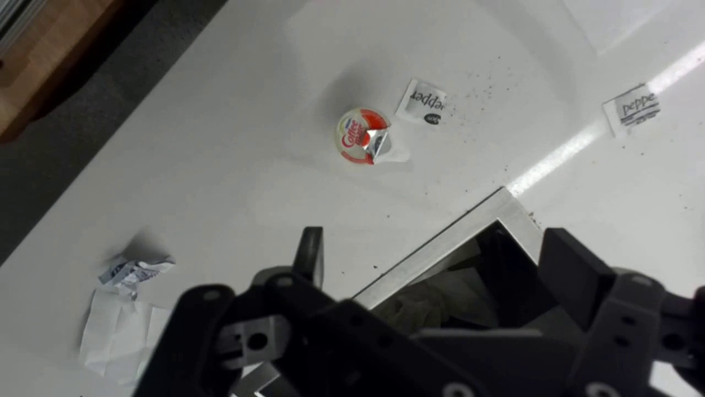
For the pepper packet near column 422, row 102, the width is 1 inch.
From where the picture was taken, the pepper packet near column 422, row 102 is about 10 inches away.
